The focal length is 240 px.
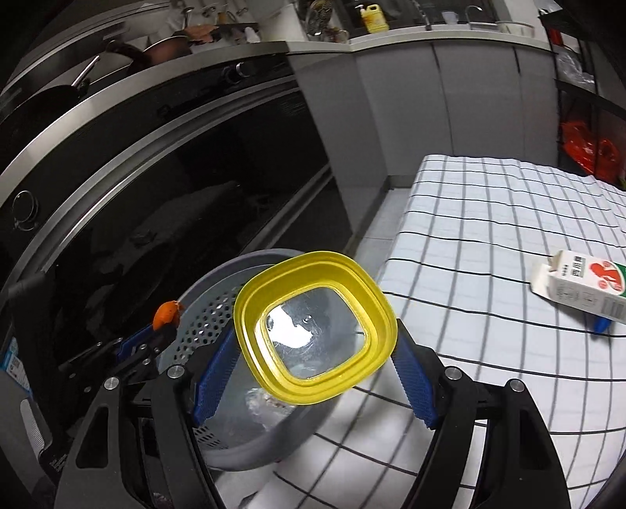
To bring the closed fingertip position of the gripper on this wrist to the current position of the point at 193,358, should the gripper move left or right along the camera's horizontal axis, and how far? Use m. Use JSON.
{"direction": "left", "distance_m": 0.049}

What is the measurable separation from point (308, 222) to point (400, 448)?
582 mm

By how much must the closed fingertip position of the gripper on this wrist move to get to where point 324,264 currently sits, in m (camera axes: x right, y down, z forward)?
(0.004, -0.038, 0.001)

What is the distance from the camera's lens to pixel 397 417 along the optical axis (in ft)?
0.465

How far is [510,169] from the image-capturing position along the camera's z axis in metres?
0.293

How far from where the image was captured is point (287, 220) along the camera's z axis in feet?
1.895

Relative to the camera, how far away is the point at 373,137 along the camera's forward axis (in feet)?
3.101

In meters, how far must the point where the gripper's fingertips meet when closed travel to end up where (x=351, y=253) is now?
0.780

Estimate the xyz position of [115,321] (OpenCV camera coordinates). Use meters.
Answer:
(-0.312, 0.084, 0.275)

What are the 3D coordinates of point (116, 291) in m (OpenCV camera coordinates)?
(-0.305, 0.037, 0.275)

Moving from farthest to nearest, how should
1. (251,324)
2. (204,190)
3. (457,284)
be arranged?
(204,190) > (457,284) > (251,324)

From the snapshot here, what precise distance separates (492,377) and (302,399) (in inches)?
5.82

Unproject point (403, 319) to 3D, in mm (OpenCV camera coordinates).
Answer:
(78, 46, 198)

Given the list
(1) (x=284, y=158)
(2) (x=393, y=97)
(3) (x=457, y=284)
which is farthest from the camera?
(2) (x=393, y=97)

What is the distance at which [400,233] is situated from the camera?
10.96 inches

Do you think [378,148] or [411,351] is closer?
[411,351]

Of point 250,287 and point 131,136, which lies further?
point 131,136

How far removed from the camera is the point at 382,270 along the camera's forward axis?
0.826ft

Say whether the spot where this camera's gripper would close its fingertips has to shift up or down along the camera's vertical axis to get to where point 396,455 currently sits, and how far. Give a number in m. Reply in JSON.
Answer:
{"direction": "down", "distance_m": 0.092}

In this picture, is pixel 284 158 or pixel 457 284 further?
pixel 284 158

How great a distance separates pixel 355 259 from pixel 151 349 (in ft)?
2.683

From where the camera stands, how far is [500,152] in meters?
0.717

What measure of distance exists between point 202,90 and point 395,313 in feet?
1.570

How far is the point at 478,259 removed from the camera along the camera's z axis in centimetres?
21.1

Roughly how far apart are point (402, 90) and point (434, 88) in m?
0.142

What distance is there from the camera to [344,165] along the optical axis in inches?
30.26

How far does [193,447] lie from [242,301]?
0.078 meters
